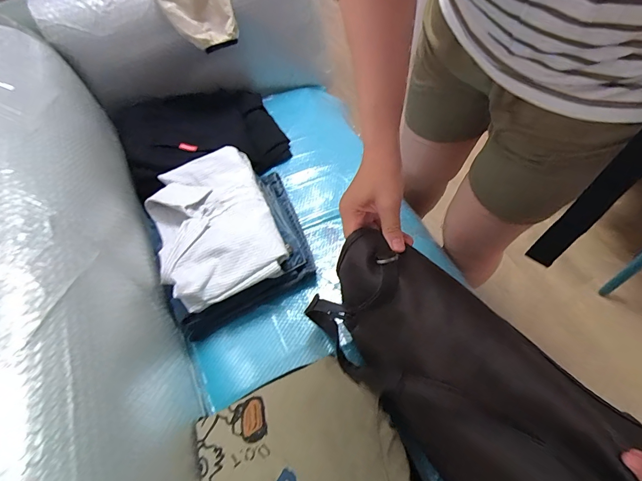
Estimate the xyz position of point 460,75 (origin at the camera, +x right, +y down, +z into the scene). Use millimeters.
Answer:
(193, -227, 489)

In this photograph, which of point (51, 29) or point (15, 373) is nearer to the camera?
point (15, 373)

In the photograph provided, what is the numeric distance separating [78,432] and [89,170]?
1.233ft

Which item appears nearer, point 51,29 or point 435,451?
point 435,451

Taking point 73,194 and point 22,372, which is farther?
point 73,194

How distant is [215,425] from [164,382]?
97 mm

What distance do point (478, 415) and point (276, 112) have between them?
74.2 centimetres

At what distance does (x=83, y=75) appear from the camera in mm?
662

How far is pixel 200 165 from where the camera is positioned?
675mm

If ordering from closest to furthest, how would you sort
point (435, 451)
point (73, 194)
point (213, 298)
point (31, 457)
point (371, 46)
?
point (31, 457)
point (371, 46)
point (435, 451)
point (73, 194)
point (213, 298)

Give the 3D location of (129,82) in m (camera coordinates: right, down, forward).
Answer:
(-0.371, -0.308, 0.711)

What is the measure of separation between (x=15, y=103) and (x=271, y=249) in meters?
0.379

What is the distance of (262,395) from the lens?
0.497 meters

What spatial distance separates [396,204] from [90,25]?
0.646 metres

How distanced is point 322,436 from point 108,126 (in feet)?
2.181

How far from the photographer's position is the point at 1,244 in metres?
0.350

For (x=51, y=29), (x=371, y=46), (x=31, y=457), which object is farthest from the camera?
(x=51, y=29)

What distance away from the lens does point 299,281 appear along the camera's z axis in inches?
24.24

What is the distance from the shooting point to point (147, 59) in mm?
707

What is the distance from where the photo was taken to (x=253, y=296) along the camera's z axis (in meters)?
0.596

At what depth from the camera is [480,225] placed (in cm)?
61.7

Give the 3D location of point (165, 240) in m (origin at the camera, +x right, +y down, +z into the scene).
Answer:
(-0.269, 0.001, 0.633)

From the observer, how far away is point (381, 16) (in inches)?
13.49
